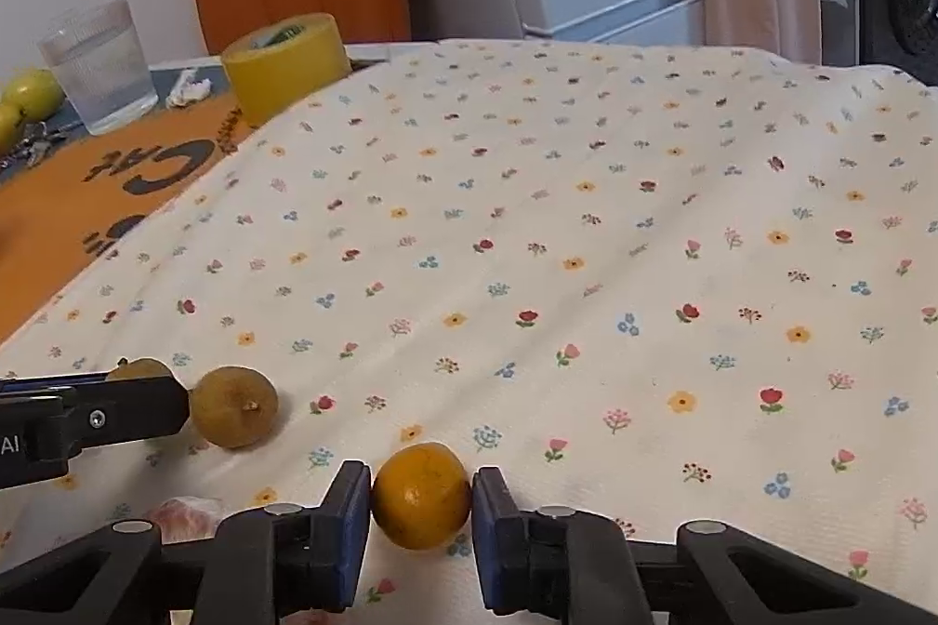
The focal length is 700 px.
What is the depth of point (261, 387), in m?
0.212
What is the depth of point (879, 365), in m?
0.170
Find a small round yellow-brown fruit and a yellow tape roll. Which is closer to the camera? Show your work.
Small round yellow-brown fruit: at (231, 406), depth ≈ 20.6 cm
Yellow tape roll: at (289, 58), depth ≈ 39.6 cm
Comparison: 20.6 < 39.6
Answer: small round yellow-brown fruit
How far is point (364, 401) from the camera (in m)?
0.215
